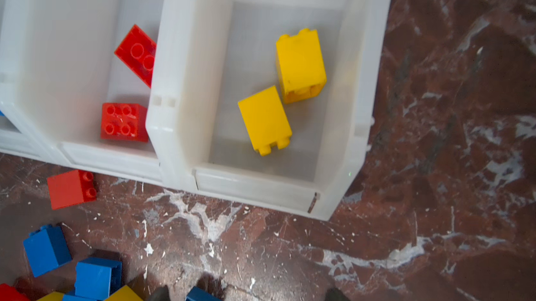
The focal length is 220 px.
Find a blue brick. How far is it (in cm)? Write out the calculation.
Position in the image: (46, 248)
Opposite edges: (39, 229), (53, 269)
Size in the image = √((53 − 39)² + (269 − 229)²) = 42 px
Actual size ≈ 4.1 cm
Depth = focal length × actual size ÷ size in the image = 220 × 4.1 ÷ 42 = 21.5 cm
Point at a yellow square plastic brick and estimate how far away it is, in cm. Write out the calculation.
Position in the image: (300, 65)
Opposite edges: (277, 70), (322, 60)
Size in the image = √((322 − 277)² + (70 − 60)²) = 46 px
Actual size ≈ 3.5 cm
Depth = focal length × actual size ÷ size in the image = 220 × 3.5 ÷ 46 = 16.7 cm
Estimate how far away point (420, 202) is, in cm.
18.5
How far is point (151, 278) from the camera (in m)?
0.222
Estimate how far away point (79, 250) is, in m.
0.235
